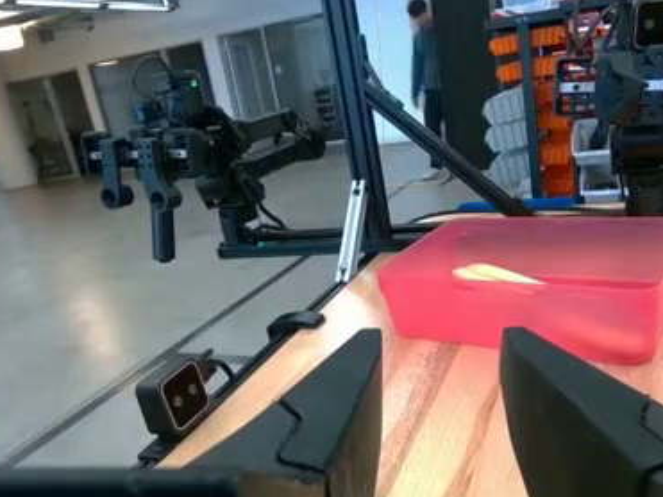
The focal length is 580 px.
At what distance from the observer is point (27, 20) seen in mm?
5209

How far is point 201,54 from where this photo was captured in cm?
521.7

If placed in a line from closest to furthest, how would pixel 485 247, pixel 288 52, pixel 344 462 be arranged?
pixel 344 462 < pixel 485 247 < pixel 288 52

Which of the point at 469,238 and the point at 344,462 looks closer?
the point at 344,462

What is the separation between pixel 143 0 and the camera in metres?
5.172

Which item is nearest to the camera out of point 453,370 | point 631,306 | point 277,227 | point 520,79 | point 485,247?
point 631,306

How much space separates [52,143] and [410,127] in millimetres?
5492

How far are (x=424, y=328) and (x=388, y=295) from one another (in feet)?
0.147

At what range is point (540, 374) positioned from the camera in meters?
0.082

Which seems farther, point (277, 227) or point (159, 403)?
point (277, 227)

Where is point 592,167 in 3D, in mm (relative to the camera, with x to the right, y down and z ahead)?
(1048, -326, 2225)

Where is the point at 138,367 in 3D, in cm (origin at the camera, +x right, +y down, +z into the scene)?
(-80.4, 50.1, 251.0)

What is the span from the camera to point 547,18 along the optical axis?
2.390 metres

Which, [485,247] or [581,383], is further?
[485,247]

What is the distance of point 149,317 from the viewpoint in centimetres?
302.9

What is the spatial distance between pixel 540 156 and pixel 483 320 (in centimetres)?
234.4

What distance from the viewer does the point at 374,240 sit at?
0.813 meters

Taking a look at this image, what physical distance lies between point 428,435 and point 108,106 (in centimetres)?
554.3

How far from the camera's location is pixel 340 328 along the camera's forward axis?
1.963ft

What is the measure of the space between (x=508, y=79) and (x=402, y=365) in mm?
2462

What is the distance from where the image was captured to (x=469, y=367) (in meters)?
0.472

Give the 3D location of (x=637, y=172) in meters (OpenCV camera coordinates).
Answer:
(0.362, -0.090, 0.652)

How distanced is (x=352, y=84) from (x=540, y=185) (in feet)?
7.045
